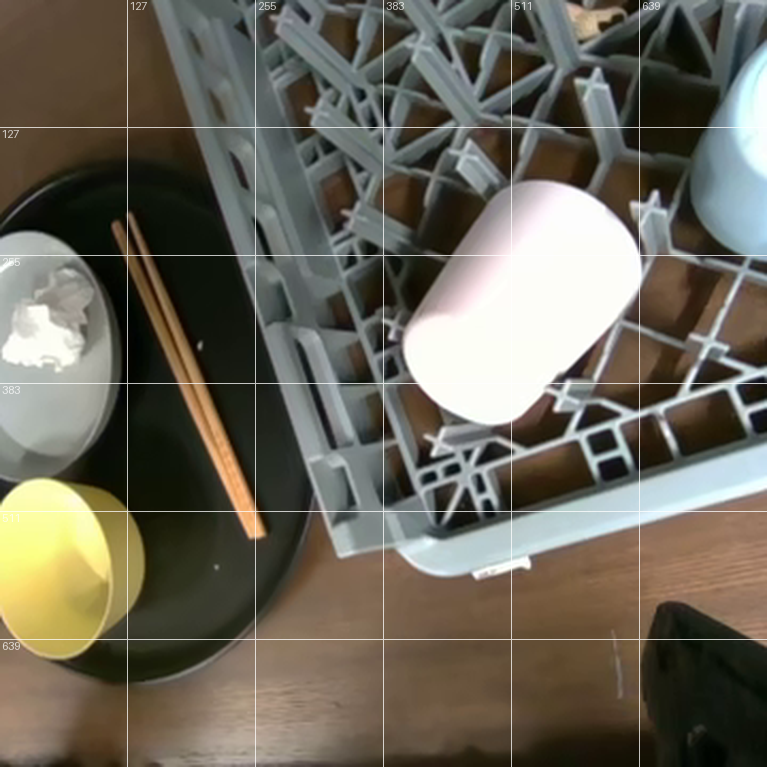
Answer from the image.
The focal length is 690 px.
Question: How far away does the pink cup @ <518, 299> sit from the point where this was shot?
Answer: 26.6 centimeters

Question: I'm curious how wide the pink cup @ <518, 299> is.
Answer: 6.7 centimeters

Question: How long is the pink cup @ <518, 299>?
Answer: 10.4 centimeters

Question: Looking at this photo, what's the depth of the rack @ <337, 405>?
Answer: 33.7 centimeters

